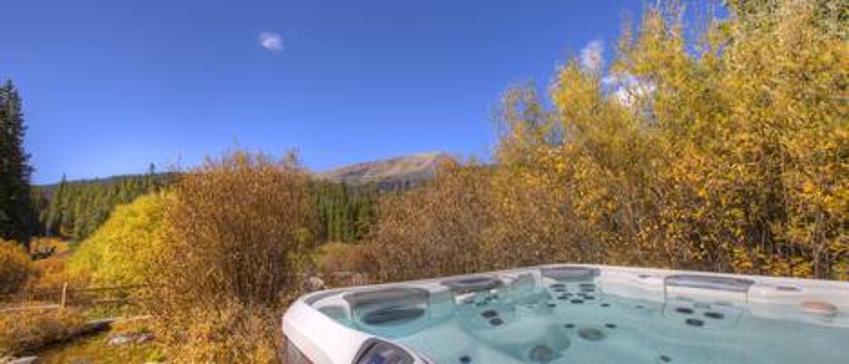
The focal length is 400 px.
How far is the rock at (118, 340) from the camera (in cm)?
531.4
